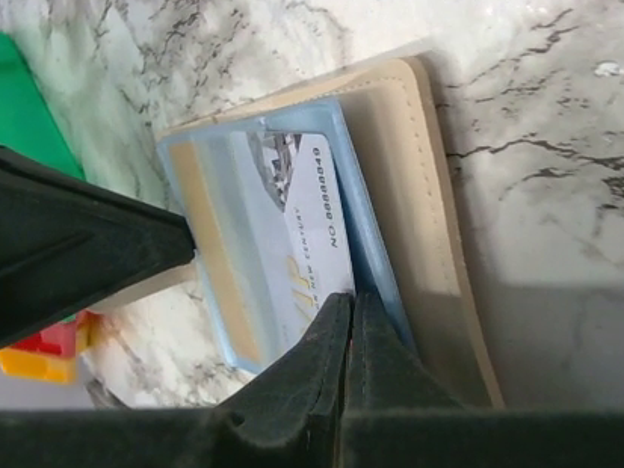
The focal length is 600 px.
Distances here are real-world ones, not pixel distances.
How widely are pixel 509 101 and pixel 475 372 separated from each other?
6.0 cm

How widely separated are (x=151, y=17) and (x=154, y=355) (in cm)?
25.9

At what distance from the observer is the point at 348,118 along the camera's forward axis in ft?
0.44

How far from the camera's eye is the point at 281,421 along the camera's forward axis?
74 millimetres

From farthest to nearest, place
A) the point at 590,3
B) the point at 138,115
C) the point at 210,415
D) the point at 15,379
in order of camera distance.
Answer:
the point at 15,379
the point at 138,115
the point at 590,3
the point at 210,415

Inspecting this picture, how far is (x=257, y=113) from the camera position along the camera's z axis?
164 mm

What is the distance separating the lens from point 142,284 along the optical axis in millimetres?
261

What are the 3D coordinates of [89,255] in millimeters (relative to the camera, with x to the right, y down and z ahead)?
(-80, 8, 225)

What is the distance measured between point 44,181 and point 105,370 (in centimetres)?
46.0

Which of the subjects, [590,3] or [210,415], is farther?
[590,3]

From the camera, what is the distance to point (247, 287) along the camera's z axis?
8.33 inches

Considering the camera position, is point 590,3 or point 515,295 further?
point 515,295

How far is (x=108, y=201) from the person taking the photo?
8.93 inches

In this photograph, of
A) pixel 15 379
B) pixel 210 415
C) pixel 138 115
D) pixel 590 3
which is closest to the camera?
pixel 210 415

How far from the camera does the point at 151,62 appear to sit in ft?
0.75

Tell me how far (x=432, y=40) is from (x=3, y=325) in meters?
0.18

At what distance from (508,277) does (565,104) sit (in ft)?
0.12

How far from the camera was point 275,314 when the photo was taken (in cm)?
19.9

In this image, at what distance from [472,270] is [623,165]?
44 millimetres

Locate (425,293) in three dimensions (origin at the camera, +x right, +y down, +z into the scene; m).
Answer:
(0.026, 0.013, 0.132)

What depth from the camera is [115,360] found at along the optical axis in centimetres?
55.9

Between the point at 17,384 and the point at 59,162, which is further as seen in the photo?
the point at 17,384

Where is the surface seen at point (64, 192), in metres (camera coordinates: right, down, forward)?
(-0.087, -0.015, 0.220)
